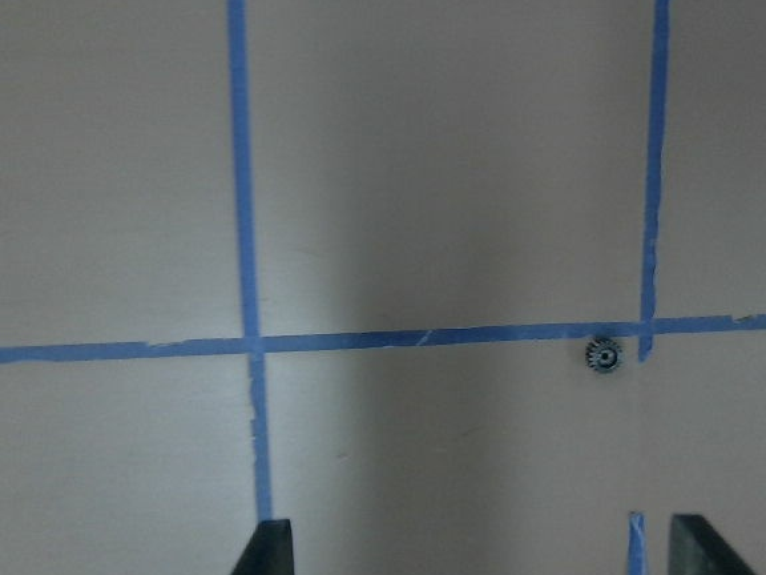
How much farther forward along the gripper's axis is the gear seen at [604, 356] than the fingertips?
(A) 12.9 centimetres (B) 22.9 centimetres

B

